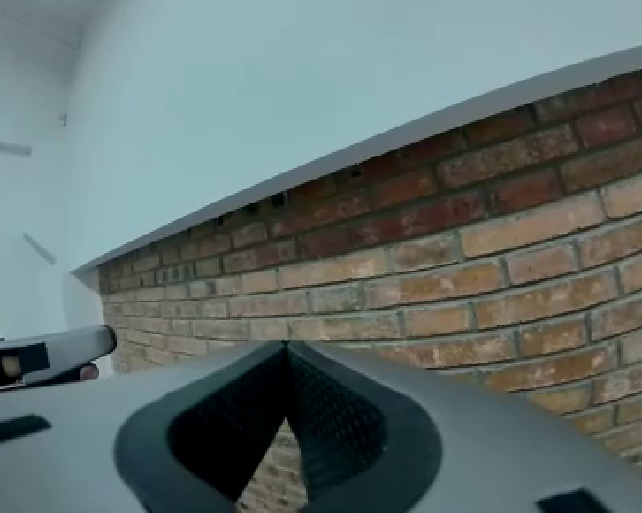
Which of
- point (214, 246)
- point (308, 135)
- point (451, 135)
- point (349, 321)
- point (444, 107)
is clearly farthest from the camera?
point (214, 246)

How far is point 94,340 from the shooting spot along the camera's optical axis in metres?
0.174

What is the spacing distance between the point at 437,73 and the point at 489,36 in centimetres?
8.2

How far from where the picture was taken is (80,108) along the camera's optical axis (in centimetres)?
86.6

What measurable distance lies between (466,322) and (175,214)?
1.907 feet

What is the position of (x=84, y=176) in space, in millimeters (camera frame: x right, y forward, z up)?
(-961, 810, 286)

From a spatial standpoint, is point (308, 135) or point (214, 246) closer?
point (308, 135)

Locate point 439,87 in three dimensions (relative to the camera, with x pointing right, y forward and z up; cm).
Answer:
(14.7, 26.6, 19.3)

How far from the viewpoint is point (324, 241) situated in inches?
20.65

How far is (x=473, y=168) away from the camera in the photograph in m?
0.389

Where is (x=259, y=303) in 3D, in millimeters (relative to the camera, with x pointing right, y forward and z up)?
(-142, 617, -111)

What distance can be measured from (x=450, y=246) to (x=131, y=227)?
2.425 ft

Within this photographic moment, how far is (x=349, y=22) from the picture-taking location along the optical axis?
29.6 cm

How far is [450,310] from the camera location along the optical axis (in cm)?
43.5

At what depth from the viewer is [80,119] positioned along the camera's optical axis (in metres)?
0.857

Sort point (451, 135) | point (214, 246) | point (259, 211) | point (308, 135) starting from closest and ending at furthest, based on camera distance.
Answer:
point (308, 135)
point (451, 135)
point (259, 211)
point (214, 246)

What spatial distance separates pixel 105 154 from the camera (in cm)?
69.3

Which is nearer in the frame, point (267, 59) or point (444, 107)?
point (444, 107)

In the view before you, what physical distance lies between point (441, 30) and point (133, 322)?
126.8cm

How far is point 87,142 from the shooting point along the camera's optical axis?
2.606ft

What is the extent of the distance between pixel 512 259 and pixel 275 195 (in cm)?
46.2

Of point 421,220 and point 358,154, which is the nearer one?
point 358,154

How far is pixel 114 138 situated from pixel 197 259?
0.495 m
